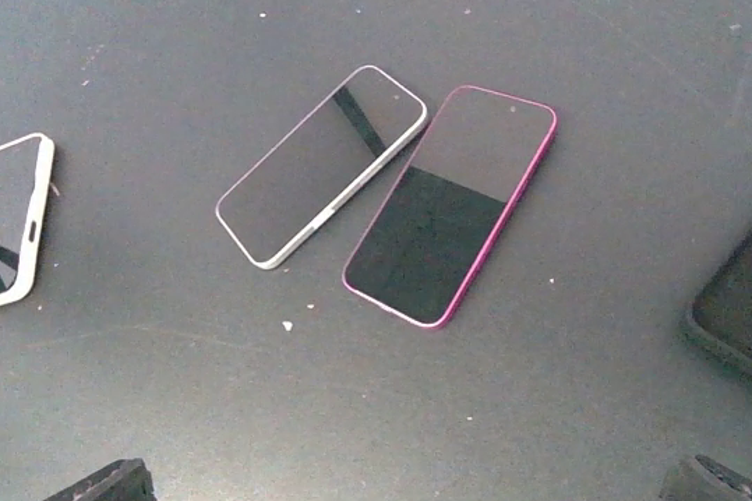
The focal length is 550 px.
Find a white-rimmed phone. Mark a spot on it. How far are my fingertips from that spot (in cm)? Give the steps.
Where the fingertips would meet: at (409, 487), depth ≈ 9.6 cm
White-rimmed phone: at (369, 117), depth ≈ 35.2 cm
Ahead = object depth - fingertip depth = 35.2 - 9.6 = 25.6 cm
Right of the fingertips ≈ -1.9 cm
Down from the fingertips ≈ -14.9 cm
Straight-line distance = sqrt(ahead^2 + right^2 + down^2) = sqrt(25.6^2 + (-1.9)^2 + (-14.9)^2) = 29.7 cm
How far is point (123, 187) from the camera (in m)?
0.414
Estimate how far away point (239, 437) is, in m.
0.311
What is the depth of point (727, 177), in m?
0.275
